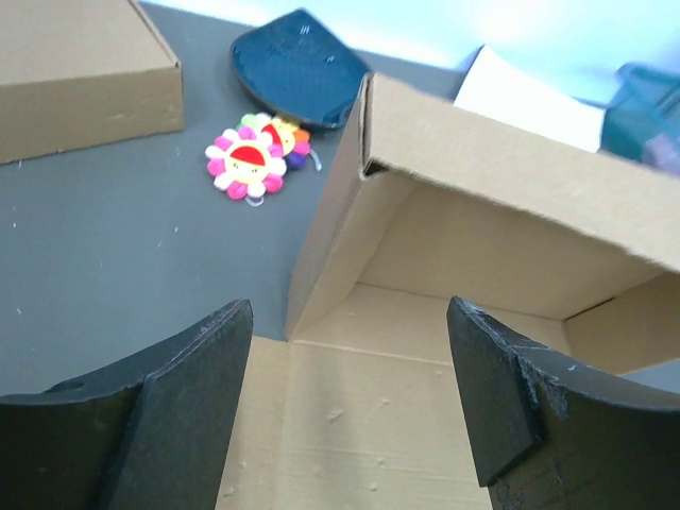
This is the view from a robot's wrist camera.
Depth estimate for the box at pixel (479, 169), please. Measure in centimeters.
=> 17.6 cm
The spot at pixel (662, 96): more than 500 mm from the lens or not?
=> Yes
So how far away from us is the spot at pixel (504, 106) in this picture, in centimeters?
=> 56.2 cm
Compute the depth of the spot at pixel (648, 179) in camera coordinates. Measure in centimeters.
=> 21.6 cm
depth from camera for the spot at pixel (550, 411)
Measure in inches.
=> 2.9 in
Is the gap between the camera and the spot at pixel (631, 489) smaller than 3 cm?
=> No
